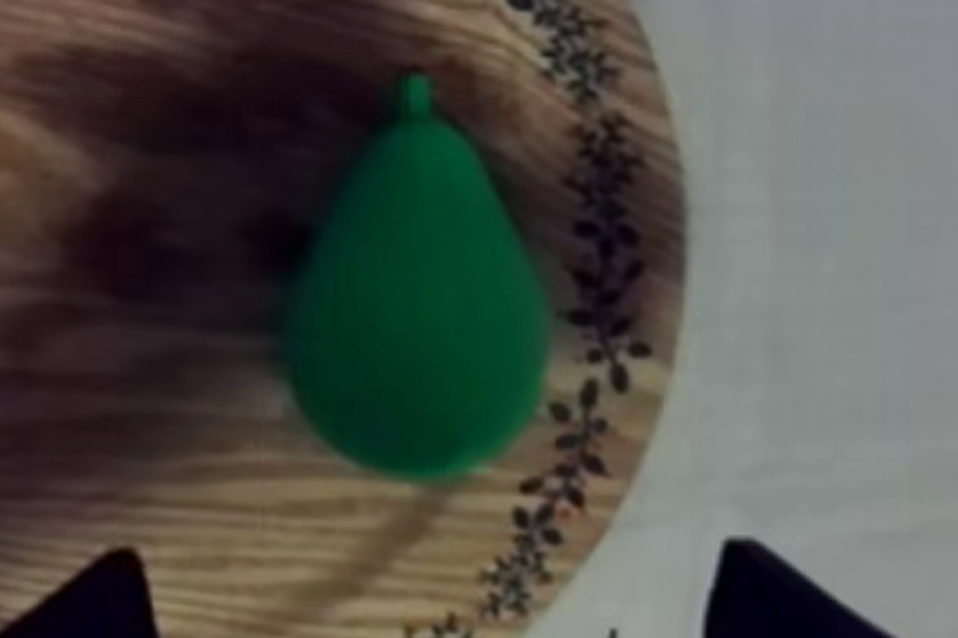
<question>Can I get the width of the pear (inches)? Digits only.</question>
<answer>2.2</answer>
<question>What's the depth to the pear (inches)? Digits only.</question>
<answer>7.0</answer>
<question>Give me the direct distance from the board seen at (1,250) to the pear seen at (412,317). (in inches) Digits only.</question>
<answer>4.3</answer>
